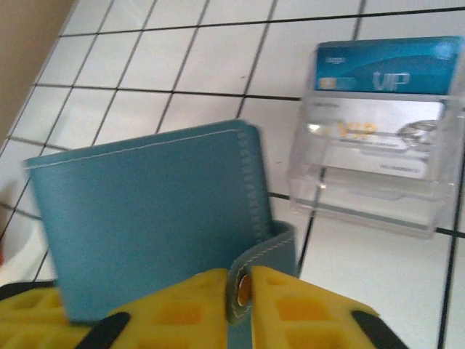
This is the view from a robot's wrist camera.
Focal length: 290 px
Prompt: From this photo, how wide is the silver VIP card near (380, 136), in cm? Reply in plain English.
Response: About 5.3 cm across.

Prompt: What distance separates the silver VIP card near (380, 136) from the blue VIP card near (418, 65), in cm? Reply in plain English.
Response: ~5.0 cm

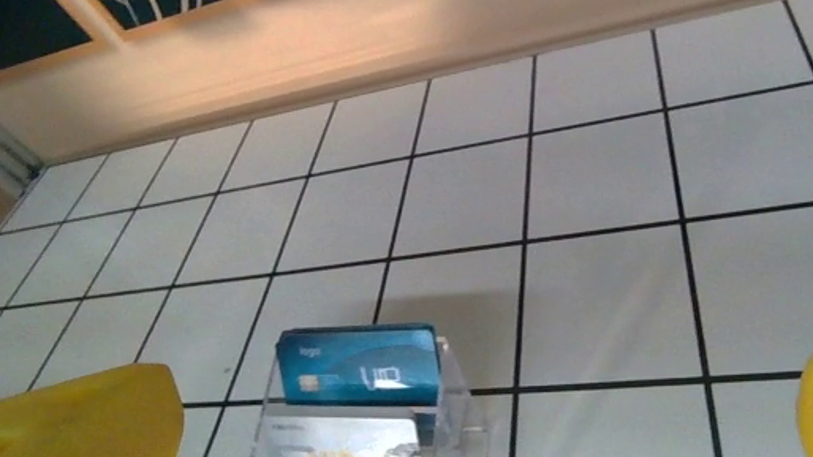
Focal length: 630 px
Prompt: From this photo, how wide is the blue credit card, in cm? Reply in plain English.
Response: About 3.8 cm across.

